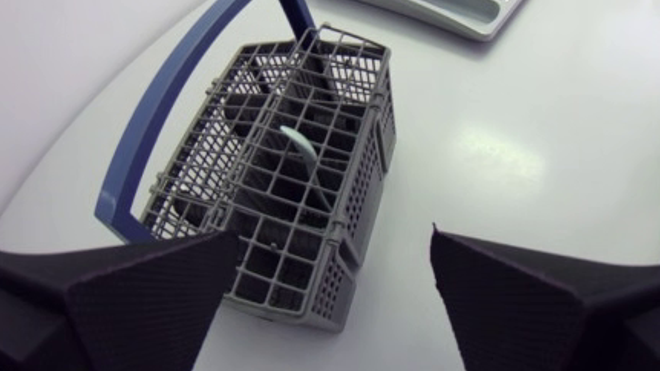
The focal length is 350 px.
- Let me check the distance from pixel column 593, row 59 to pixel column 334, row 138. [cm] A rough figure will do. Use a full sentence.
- The segment joining pixel column 593, row 59 and pixel column 334, row 138 has a length of 40 cm.
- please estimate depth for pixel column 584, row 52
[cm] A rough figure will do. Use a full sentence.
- Relative to the camera, pixel column 584, row 52 sits at a depth of 36 cm.
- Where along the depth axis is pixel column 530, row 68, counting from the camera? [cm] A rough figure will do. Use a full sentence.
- The distance from the camera to pixel column 530, row 68 is 37 cm.
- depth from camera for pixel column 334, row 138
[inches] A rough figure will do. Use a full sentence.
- In camera coordinates, pixel column 334, row 138 has a depth of 10 in.
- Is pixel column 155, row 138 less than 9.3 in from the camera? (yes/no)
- Yes
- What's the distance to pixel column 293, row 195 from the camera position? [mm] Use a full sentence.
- Seen from the camera, pixel column 293, row 195 lies at a depth of 245 mm.
